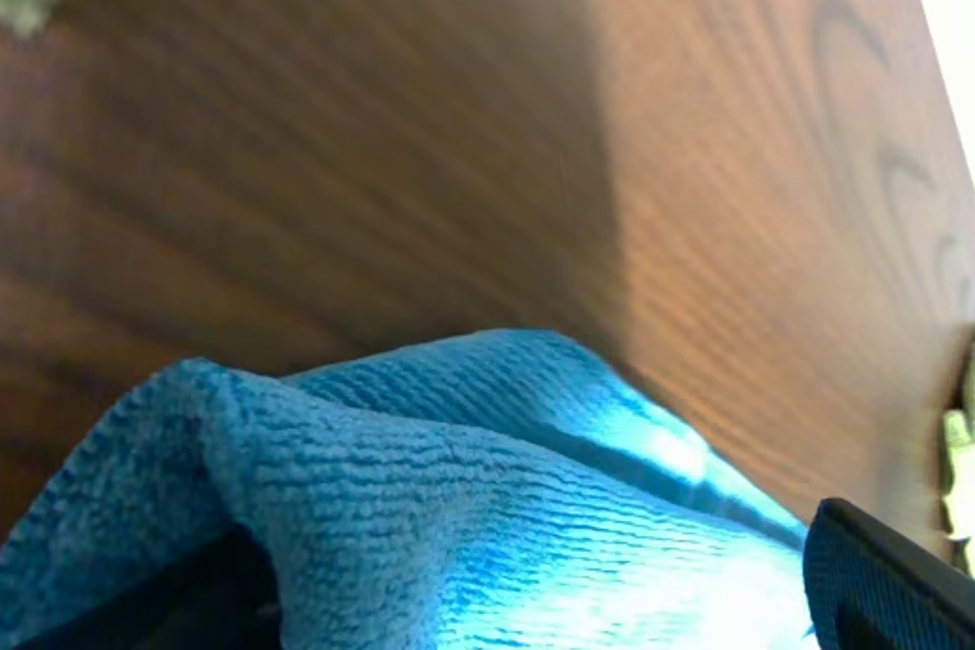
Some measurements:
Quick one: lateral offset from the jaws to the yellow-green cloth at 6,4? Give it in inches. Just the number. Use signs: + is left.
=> 2.5
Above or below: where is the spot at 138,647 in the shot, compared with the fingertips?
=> below
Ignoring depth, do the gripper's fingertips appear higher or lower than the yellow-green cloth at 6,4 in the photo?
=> lower
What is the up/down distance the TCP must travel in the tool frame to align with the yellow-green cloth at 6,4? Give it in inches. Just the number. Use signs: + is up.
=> 2.9
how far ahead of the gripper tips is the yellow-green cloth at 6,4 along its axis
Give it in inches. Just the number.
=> 0.3
